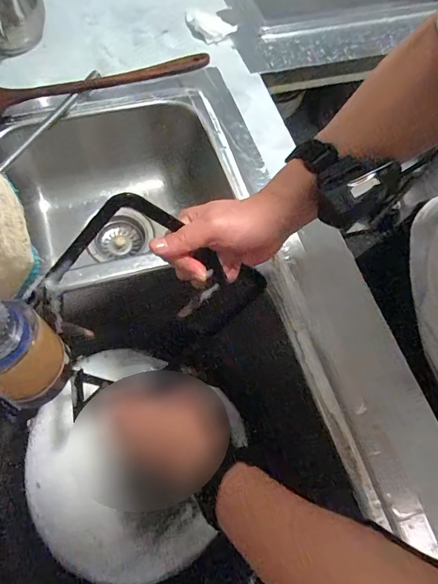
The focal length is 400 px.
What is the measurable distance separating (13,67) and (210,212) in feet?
1.614

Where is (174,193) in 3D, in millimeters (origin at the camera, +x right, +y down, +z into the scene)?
(-82, -175, 690)

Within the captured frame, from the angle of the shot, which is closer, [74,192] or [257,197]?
[257,197]

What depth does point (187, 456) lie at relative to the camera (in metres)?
0.416

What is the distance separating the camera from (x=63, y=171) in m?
0.601

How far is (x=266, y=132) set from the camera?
1.916 feet

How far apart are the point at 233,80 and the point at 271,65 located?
0.251ft

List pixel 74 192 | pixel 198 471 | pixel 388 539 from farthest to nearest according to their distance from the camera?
pixel 74 192 > pixel 198 471 > pixel 388 539

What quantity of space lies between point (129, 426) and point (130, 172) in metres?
0.409

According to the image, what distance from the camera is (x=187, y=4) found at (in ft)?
2.216

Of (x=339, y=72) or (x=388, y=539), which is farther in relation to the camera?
(x=339, y=72)

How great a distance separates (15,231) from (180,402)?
0.300 metres

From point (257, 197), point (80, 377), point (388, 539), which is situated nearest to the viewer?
point (388, 539)

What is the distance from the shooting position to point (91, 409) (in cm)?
42.7

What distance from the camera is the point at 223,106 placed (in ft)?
1.949

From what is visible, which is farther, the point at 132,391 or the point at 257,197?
the point at 132,391

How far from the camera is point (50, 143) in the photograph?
55.8 cm

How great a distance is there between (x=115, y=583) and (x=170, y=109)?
612mm

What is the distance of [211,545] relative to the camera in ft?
1.656

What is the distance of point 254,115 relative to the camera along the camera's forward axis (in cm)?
59.1

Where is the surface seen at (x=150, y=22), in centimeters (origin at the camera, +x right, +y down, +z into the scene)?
(-12.0, -46.3, 65.4)

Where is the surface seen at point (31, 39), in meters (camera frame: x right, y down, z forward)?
(-0.292, -0.395, 0.575)

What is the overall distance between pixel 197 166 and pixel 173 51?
190mm
